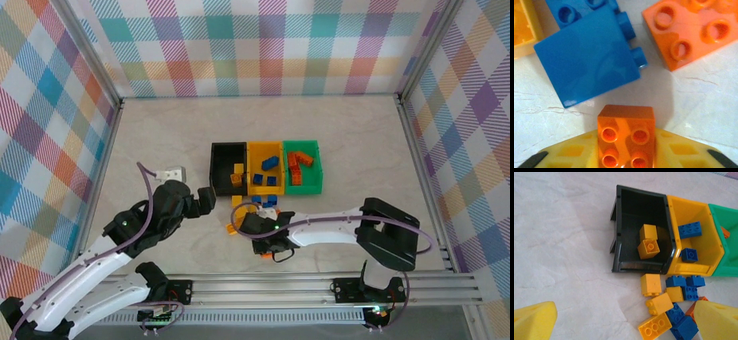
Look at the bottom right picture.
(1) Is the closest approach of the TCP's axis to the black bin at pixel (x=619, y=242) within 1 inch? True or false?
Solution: True.
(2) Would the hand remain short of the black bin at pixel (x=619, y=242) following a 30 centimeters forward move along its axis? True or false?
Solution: False.
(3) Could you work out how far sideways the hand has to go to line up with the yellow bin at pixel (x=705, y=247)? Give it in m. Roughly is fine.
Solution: Right 0.20 meters.
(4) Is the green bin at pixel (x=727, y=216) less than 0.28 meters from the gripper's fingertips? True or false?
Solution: False.
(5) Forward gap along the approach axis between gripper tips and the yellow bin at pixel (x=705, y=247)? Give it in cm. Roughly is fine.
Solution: Approx. 25 centimeters.
